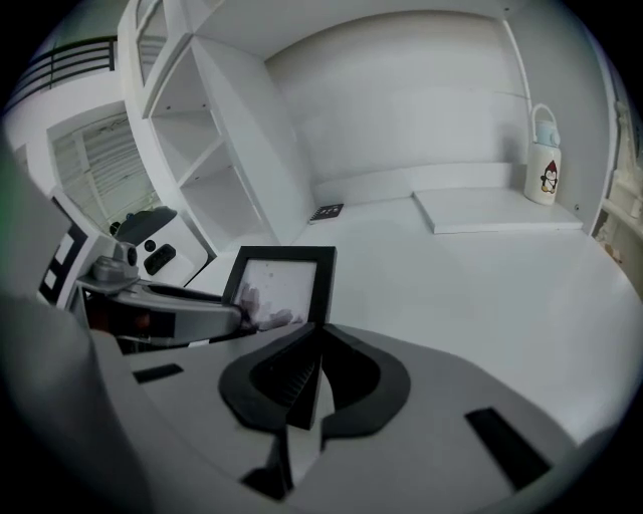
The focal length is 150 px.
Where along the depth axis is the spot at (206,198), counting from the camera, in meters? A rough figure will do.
Estimated at 0.38 meters.

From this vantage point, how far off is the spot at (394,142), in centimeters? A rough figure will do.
Around 32 centimeters.

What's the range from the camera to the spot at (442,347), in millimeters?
Its depth is about 103 millimeters.

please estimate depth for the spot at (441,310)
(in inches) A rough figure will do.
Estimated at 5 inches.

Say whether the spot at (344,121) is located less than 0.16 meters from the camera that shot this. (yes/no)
no

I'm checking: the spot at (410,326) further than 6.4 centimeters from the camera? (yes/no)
yes

